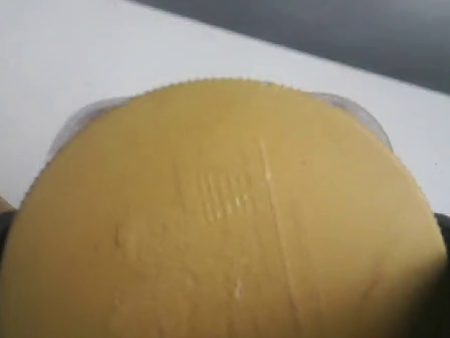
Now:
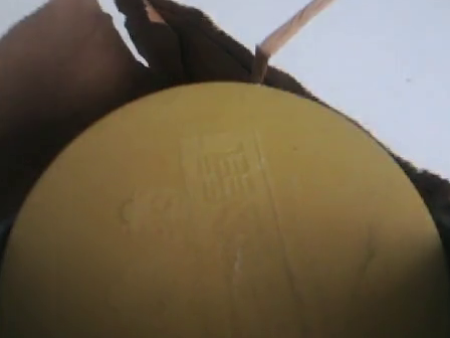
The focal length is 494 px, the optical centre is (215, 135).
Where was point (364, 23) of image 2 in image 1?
[50, 64]
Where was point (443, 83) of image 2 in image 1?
[115, 93]
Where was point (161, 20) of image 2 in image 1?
out of view
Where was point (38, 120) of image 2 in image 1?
out of view
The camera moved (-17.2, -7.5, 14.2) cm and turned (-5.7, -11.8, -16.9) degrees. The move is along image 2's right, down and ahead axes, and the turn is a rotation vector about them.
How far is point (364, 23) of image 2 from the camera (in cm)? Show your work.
Match in image 1: (50, 64)
Lens distortion: small
Corrected for the turn = (50, 64) rotated by (5.7, 11.8, 16.9) degrees = (187, -12)
Parallax in x = 187 - 364 = -177 px
Pixels from centre = 187 - 215 = -28 px
Depth = (focal length * move right - pixels from centre * move ahead) / parallax = (494 * (-17.2) - (-28) * 14.2) / (-177) = (-8496.8 - (-397.6)) / (-177) = -8099.2 / (-177) = 45.8 cm
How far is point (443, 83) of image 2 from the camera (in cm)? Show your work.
Match in image 1: (115, 93)
Lens distortion: small
Corrected for the turn = (115, 93) rotated by (5.7, 11.8, 16.9) degrees = (240, 32)
Parallax in x = 240 - 443 = -203 px
Pixels from centre = 240 - 215 = 25 px
Depth = (focal length * move right - pixels from centre * move ahead) / parallax = (494 * (-17.2) - 25 * 14.2) / (-203) = (-8496.8 - 355) / (-203) = -8851.8 / (-203) = 43.6 cm
